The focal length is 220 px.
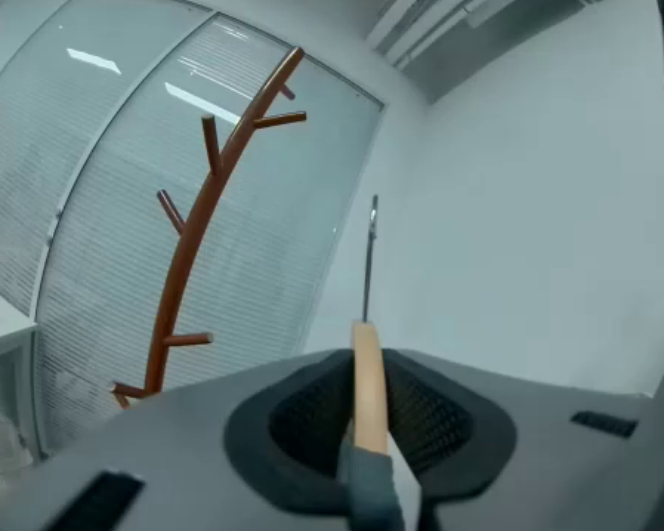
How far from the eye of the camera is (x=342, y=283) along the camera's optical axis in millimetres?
924

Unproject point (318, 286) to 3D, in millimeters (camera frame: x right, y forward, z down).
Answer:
(-54, 900, 83)

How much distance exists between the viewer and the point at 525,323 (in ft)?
1.335

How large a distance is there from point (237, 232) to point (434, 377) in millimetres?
816

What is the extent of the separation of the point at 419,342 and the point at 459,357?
0.165m

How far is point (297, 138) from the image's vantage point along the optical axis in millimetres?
832

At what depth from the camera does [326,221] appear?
35.63 inches

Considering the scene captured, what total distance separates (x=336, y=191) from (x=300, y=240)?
0.850 feet

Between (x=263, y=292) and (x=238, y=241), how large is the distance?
0.672 feet

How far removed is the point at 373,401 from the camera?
0.089 m

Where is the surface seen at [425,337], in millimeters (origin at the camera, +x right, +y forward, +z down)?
(299, 681, 244)

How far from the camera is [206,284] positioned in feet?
2.466

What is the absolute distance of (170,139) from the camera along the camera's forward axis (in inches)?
25.57

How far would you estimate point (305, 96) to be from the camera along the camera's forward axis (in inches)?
32.49

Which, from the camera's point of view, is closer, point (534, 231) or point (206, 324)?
point (534, 231)

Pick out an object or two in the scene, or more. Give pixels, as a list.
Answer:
- rack (191, 249)

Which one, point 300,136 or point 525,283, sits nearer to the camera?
point 525,283

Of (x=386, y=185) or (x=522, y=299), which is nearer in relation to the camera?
(x=522, y=299)
